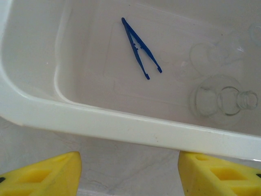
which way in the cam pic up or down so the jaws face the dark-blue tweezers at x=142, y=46 Up.
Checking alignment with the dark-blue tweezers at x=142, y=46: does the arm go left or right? Right.
